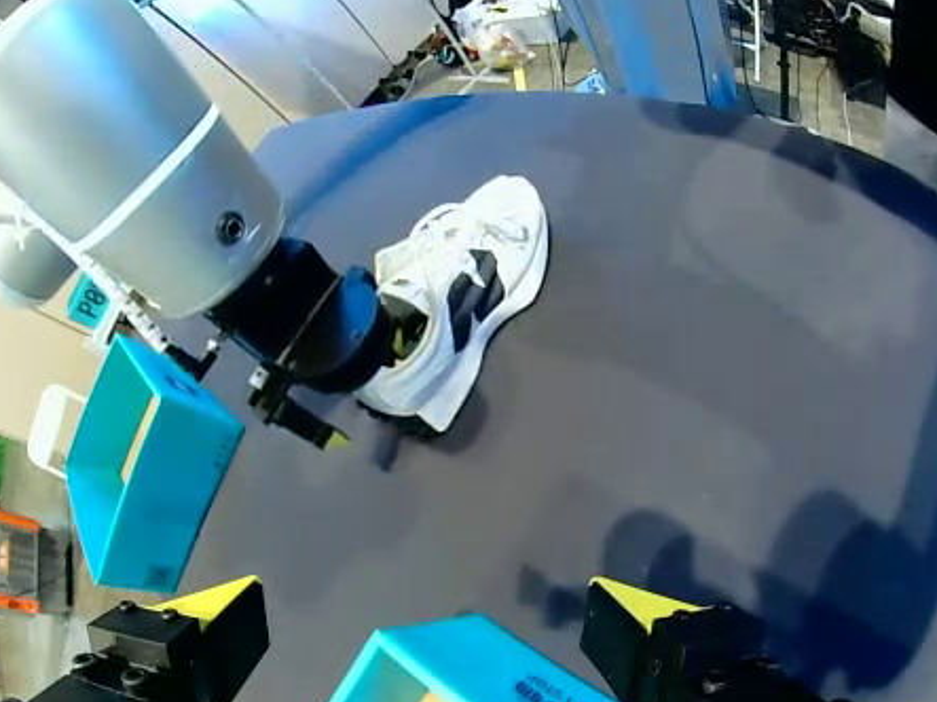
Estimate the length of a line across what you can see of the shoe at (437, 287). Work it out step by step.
True span ≈ 13.1 cm
Opposite edges: (381, 250), (497, 328)
Span in the image = √((497 − 381)² + (328 − 250)²) = 140 px
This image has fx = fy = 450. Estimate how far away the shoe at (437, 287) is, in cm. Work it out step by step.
Distance from the camera = focal length × true span ÷ span in the image = 450 × 13.1 ÷ 140 = 42.1 cm
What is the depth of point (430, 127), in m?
0.615
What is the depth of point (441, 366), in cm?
39.2
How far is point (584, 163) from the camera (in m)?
0.446
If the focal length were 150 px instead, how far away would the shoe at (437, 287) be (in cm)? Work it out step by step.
Distance from the camera = focal length × true span ÷ span in the image = 150 × 13.1 ÷ 140 = 14.0 cm
